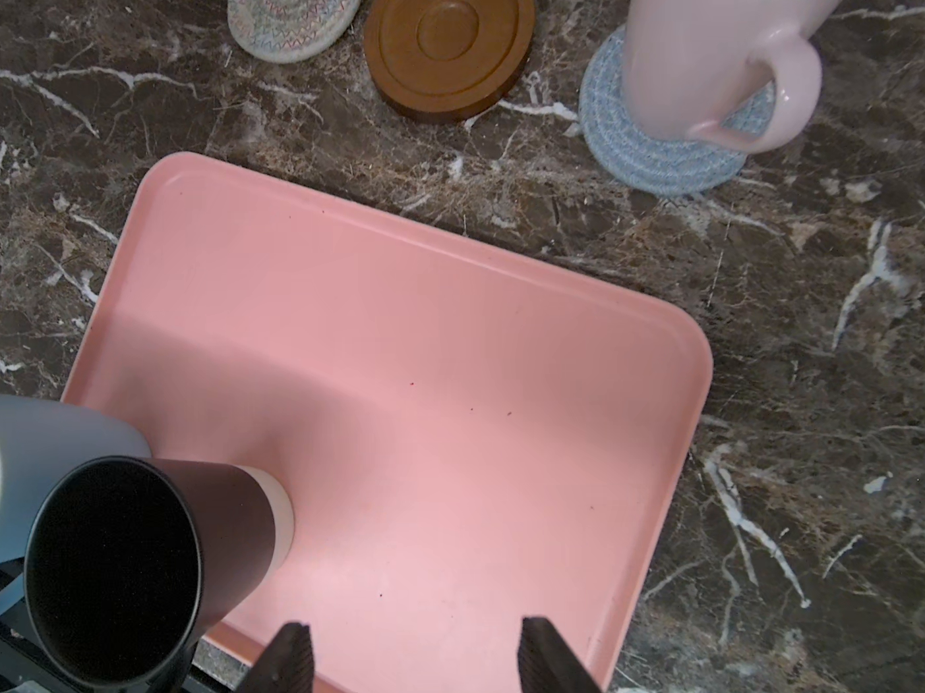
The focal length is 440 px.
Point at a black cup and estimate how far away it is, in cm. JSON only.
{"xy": [160, 539], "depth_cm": 25.8}
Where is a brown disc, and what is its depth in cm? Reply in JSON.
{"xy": [446, 51], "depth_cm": 28.6}
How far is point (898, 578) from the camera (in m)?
0.221
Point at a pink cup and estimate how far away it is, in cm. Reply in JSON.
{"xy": [705, 51], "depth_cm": 18.3}
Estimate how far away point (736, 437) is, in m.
0.240
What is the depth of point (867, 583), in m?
0.224
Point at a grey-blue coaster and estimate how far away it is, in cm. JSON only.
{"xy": [665, 168], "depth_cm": 25.4}
